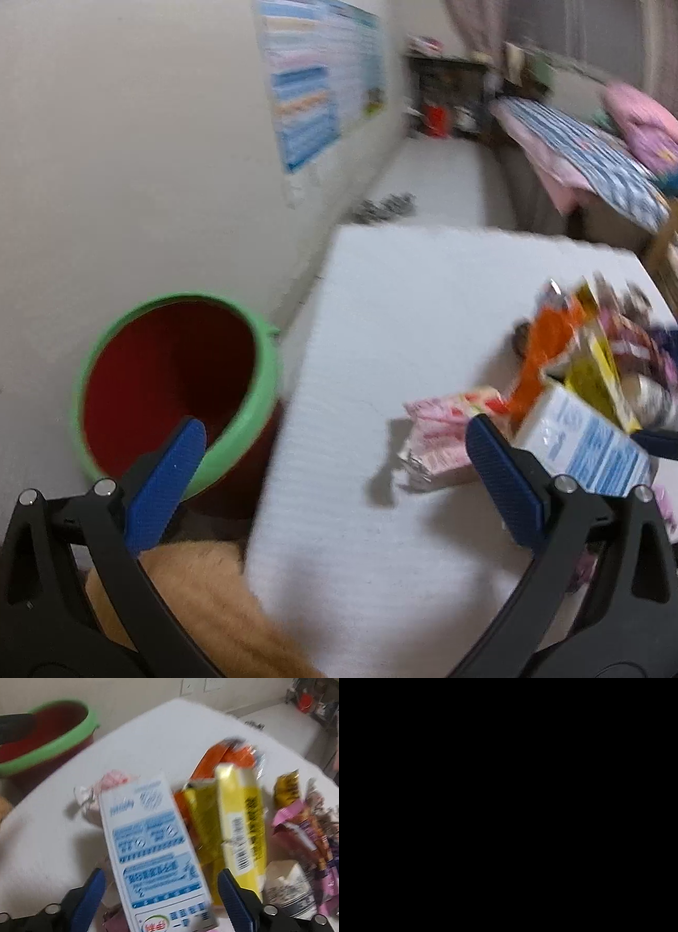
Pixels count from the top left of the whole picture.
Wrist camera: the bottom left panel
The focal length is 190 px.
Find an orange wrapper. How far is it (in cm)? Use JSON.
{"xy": [226, 755], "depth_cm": 15.3}
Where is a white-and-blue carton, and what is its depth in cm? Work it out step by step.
Position in the image: (155, 863)
Opposite edges: (112, 873), (193, 848)
Size in pixels = √((193 − 112)² + (873 − 848)²) = 85 px
Physical size ≈ 4.9 cm
Depth = focal length × physical size ÷ size in pixels = 190 × 4.9 ÷ 85 = 11.0 cm
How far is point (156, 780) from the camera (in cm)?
12.2
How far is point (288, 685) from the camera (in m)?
1.41
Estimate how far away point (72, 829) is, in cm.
20.4
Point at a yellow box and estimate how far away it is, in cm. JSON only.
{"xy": [241, 832], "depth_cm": 12.9}
